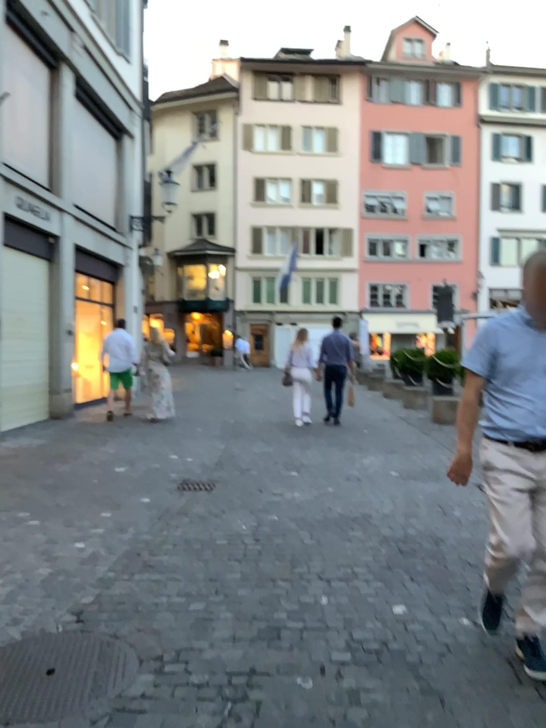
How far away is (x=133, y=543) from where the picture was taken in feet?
13.2

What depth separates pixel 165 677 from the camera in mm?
2426

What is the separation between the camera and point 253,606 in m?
3.05

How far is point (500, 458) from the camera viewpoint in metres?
2.54

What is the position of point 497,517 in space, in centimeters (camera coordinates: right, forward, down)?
(93, 252, 67)

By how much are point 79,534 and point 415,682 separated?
2641 mm

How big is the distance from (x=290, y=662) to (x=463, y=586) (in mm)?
1253

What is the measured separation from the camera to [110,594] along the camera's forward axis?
3.24 m

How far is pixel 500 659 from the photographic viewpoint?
252 centimetres

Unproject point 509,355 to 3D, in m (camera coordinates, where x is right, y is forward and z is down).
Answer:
(0.99, 2.53, 0.00)

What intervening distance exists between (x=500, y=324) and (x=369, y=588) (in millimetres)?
1580

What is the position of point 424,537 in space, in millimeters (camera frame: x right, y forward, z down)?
(1026, 4105, 1226)

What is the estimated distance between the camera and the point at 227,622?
2.87m

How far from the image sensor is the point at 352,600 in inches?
122

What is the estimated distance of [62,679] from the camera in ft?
8.01
